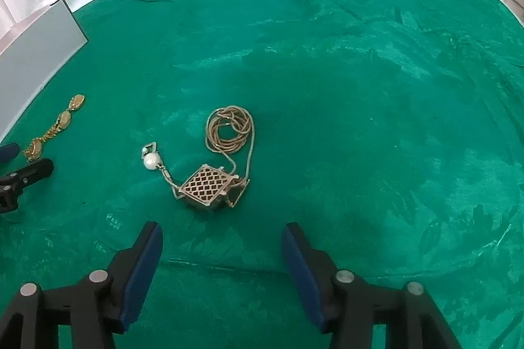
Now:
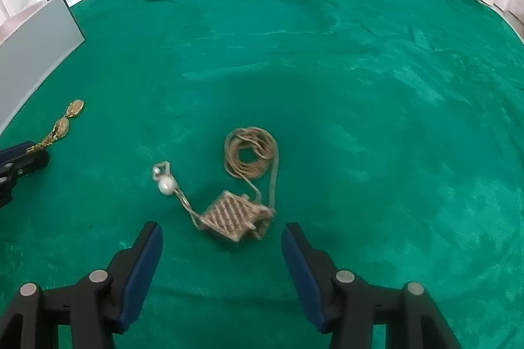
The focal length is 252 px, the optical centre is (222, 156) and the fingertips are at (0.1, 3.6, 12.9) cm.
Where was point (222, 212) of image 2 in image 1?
[199, 182]
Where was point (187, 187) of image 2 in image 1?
[170, 163]
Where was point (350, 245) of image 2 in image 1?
[327, 216]
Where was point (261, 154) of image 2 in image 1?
[238, 130]
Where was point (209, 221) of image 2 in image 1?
[186, 190]
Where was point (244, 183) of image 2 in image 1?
[222, 157]
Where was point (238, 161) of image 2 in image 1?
[217, 137]
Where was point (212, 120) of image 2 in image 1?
[197, 103]
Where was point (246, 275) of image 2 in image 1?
[222, 243]
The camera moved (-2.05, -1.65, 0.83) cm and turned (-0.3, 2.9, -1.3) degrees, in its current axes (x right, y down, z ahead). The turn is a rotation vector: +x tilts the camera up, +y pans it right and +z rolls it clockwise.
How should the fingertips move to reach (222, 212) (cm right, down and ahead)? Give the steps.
Match in image 1: (199, 182)
Lens distortion: small
Corrected for the turn = (199, 182) rotated by (0.3, -2.9, 1.3) degrees = (186, 180)
Shift in x = 186 - 222 = -36 px
Pixels from centre = 186 - 222 = -36 px
Depth = (focal length * move right - pixels from centre * move ahead) / shift = (252 * (-2.05) - (-36) * 0.83) / (-36) = (-516.6 - (-29.88)) / (-36) = -486.72 / (-36) = 13.5 cm
Right of the camera = (x - centre x) * depth / focal length = (222 - 222) * 13.5 / 252 = 0.0 cm
Down from the camera = (y - centre y) * depth / focal length = (212 - 156) * 13.5 / 252 = 3.0 cm
Offset = (right, down, depth) - fingertips = (0.0, 3.0, 13.5) - (0.1, 3.6, 12.9) = (-0.1, -0.6, 0.6) cm
Between the fingers? maybe
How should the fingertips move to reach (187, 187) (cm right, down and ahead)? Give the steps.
Match in image 1: (170, 163)
Lens distortion: small
Corrected for the turn = (170, 163) rotated by (0.3, -2.9, 1.3) degrees = (156, 160)
Shift in x = 156 - 187 = -31 px
Pixels from centre = 156 - 222 = -66 px
Depth = (focal length * move right - pixels from centre * move ahead) / shift = (252 * (-2.05) - (-66) * 0.83) / (-31) = (-516.6 - (-54.78)) / (-31) = -461.82 / (-31) = 14.9 cm
Right of the camera = (x - centre x) * depth / focal length = (187 - 222) * 14.9 / 252 = -2.1 cm
Down from the camera = (y - centre y) * depth / focal length = (187 - 156) * 14.9 / 252 = 1.8 cm
Offset = (right, down, depth) - fingertips = (-2.1, 1.8, 14.9) - (0.1, 3.6, 12.9) = (-2.2, -1.8, 2.0) cm
Between the fingers? no
